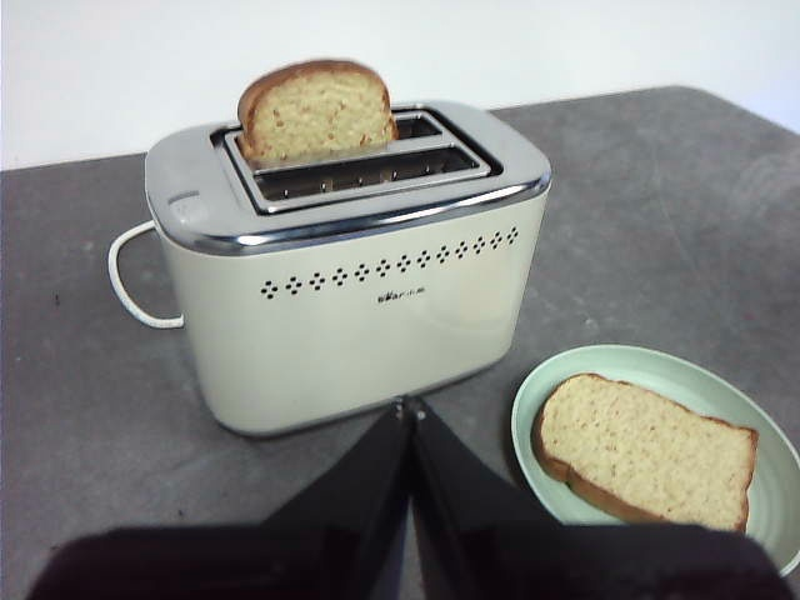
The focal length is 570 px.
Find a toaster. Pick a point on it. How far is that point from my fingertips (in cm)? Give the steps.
Where the fingertips would meet: pixel (409, 415), depth ~ 13.3 cm
Toaster: pixel (351, 281), depth ~ 33.4 cm
Ahead = object depth - fingertip depth = 33.4 - 13.3 = 20.1 cm
Right of the fingertips ~ -3.4 cm
Down from the fingertips ~ -3.8 cm
Straight-line distance = sqrt(ahead**2 + right**2 + down**2) = sqrt(20.1**2 + (-3.4)**2 + (-3.8)**2) = 20.7 cm
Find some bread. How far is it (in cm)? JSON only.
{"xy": [634, 453], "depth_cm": 40.1}
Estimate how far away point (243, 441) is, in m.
0.415
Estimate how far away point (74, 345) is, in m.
0.479
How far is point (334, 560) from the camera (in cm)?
6.1
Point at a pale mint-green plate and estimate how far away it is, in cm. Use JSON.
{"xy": [679, 380], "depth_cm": 47.0}
